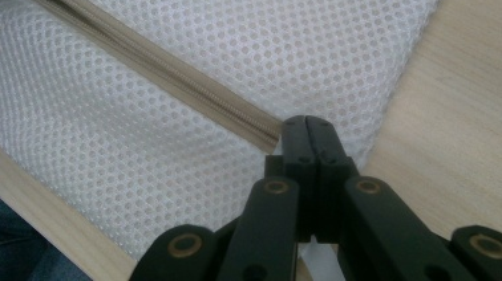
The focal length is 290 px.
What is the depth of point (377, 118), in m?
0.095
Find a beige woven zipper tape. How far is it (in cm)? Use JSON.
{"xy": [162, 68], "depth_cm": 10.6}
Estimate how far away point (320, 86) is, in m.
0.096
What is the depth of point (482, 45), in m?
0.113
